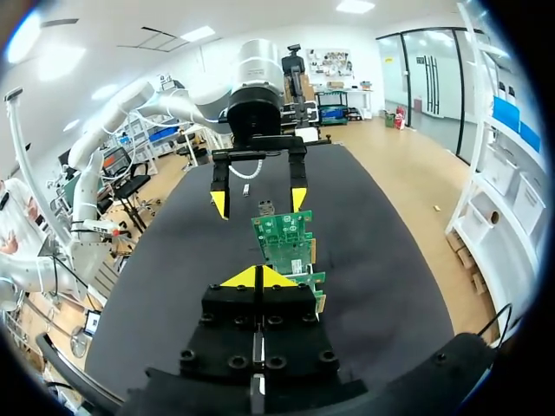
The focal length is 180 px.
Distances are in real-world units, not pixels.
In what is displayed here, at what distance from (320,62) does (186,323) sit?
173.18 inches

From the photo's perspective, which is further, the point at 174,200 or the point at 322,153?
the point at 322,153

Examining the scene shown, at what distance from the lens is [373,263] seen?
263mm

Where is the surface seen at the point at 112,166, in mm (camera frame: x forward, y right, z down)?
(1922, -2222, -507)

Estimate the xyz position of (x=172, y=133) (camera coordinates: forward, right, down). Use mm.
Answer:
(3535, -2111, -1550)

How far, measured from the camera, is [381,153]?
208.9cm

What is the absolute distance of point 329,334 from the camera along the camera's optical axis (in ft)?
0.628

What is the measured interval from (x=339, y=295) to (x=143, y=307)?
0.362m

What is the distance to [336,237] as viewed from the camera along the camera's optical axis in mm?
329

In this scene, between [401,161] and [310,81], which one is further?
[310,81]

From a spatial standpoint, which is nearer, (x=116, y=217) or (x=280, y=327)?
(x=280, y=327)

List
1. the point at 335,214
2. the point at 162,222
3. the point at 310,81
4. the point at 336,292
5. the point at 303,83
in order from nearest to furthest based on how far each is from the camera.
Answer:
the point at 336,292, the point at 335,214, the point at 162,222, the point at 303,83, the point at 310,81

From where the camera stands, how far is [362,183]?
0.450m

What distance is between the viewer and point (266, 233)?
206mm

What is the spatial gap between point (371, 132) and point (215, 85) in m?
3.376

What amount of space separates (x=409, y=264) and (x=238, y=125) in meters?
0.354

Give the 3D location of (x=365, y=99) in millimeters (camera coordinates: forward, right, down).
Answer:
(3371, 2358, -2434)

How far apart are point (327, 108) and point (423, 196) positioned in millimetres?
2679

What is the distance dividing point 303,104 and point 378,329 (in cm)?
244.6

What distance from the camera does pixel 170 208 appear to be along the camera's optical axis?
1.769ft

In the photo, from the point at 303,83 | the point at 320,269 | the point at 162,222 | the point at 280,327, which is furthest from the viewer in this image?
the point at 303,83

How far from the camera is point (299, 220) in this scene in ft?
0.634

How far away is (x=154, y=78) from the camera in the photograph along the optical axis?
3006 millimetres
